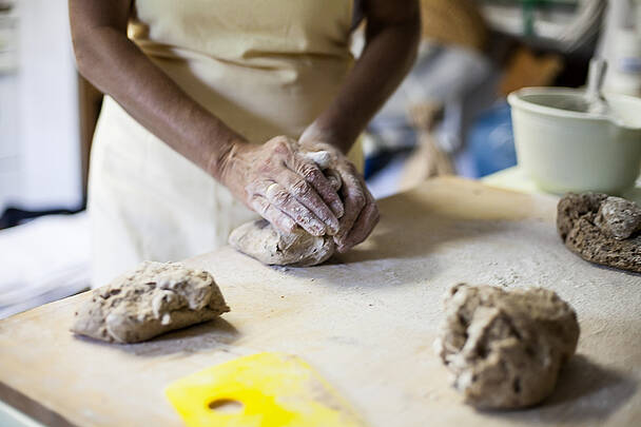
Question: how wide is the white plastic bowl, more than 0.1 meters?
[A] No [B] Yes
Answer: [B]

Question: Could you estimate how far the white plastic bowl is from the camera?
[A] 5.90 meters [B] 1.78 meters [C] 3.24 meters
Answer: [B]

